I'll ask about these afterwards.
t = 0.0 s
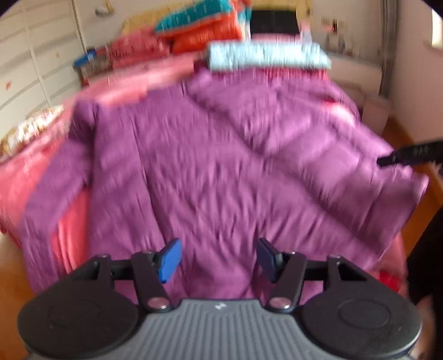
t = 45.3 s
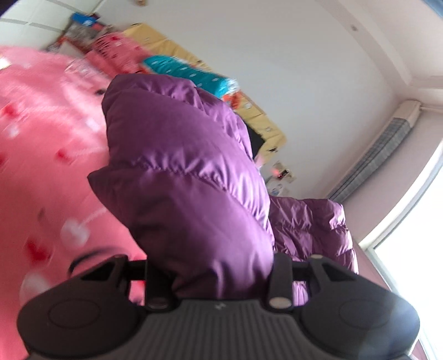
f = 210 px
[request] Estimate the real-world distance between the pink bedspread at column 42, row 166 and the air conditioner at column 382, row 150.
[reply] The distance is about 219.9 centimetres.
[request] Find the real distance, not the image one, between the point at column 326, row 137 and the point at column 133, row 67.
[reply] Around 175.3 centimetres.
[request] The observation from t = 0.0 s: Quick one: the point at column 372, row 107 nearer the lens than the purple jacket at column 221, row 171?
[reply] Nope
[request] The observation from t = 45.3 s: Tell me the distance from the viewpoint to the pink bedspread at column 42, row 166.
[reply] 32.2 centimetres from the camera.
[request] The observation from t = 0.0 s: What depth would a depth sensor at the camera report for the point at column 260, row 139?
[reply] It's roughly 30.8 centimetres from the lens.
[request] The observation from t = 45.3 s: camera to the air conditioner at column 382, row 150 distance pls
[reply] I'd estimate 142.1 centimetres.
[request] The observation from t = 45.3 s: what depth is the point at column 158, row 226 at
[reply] The camera is 7.5 centimetres from the point at column 158, row 226.
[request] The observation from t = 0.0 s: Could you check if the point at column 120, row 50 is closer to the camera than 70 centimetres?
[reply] Nope
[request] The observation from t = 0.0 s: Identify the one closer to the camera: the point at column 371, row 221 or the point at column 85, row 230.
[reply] the point at column 371, row 221
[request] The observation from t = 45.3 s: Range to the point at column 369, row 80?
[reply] The depth is 146.5 centimetres.
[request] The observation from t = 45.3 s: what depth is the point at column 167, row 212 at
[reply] About 7.5 centimetres from the camera.
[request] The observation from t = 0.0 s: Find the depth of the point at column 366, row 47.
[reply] It's about 115.8 centimetres away.
